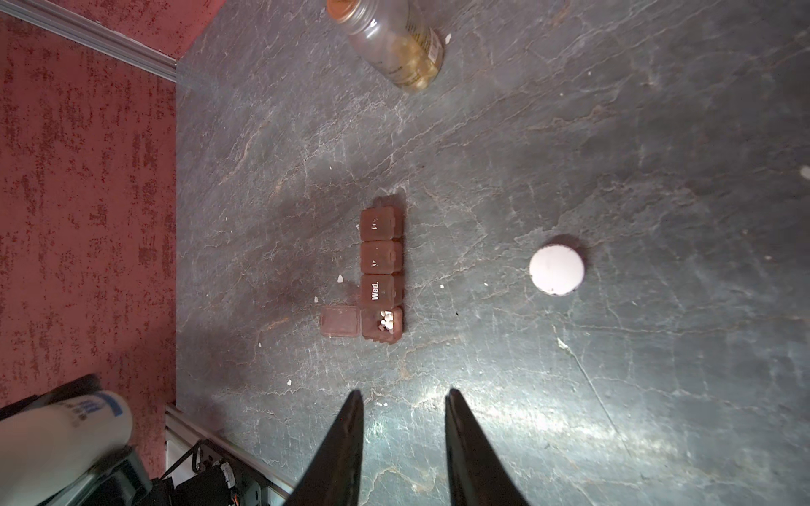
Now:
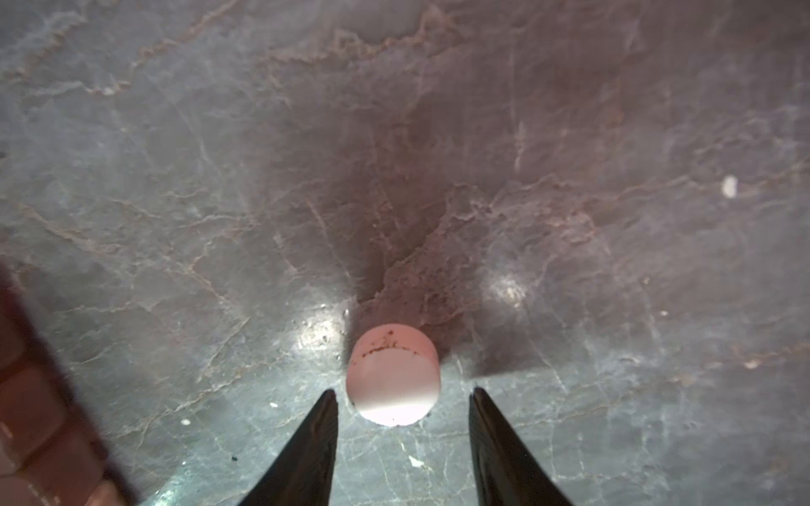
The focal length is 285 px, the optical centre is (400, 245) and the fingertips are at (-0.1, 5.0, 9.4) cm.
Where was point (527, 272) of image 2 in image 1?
[648, 221]
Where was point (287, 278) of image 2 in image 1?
[510, 216]
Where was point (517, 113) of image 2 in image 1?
[639, 141]
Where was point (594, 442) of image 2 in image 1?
[715, 363]
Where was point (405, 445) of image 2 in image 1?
[556, 328]
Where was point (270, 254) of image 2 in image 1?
[505, 204]
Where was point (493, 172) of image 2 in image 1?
[625, 168]
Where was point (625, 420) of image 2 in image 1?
[746, 348]
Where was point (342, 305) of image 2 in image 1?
[534, 232]
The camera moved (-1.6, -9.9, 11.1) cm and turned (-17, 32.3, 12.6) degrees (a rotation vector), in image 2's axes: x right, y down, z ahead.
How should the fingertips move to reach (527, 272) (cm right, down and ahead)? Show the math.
In image 1: (648, 221)
Lens distortion: small
With the camera's turn undone = (648, 221) rotated by (17, -32.3, -12.6) degrees = (436, 117)
Shift in y = 117 - 272 = -155 px
Pixels from centre = 117 - 245 = -128 px
Depth = (focal length · move down - pixels from centre · move ahead) / shift = (285 · (-9.9) - (-128) · 11.1) / (-155) = (-2821.5 - (-1420.8)) / (-155) = -1400.7 / (-155) = 9.0 cm
Right of the camera = (x - centre x) · depth / focal length = (527 - 400) · 9.0 / 285 = 4.0 cm
Down from the camera = (y - centre y) · depth / focal length = (272 - 245) · 9.0 / 285 = 0.9 cm
From the fingertips = (right, down, depth) - fingertips = (4.0, 0.9, 9.0) - (-0.1, 5.0, 9.4) = (4.1, -4.1, -0.4) cm
Between the fingers? no
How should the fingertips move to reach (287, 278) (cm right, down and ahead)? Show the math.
In image 1: (510, 216)
Lens distortion: small
With the camera's turn undone = (510, 216) rotated by (17, -32.3, -12.6) degrees = (326, 120)
Shift in y = 120 - 278 = -158 px
Pixels from centre = 120 - 245 = -125 px
Depth = (focal length · move down - pixels from centre · move ahead) / shift = (285 · (-9.9) - (-125) · 11.1) / (-158) = (-2821.5 - (-1387.5)) / (-158) = -1434 / (-158) = 9.1 cm
Right of the camera = (x - centre x) · depth / focal length = (287 - 400) · 9.1 / 285 = -3.6 cm
Down from the camera = (y - centre y) · depth / focal length = (278 - 245) · 9.1 / 285 = 1.1 cm
From the fingertips = (right, down, depth) - fingertips = (-3.6, 1.1, 9.1) - (-0.1, 5.0, 9.4) = (-3.5, -3.9, -0.3) cm
Between the fingers? no
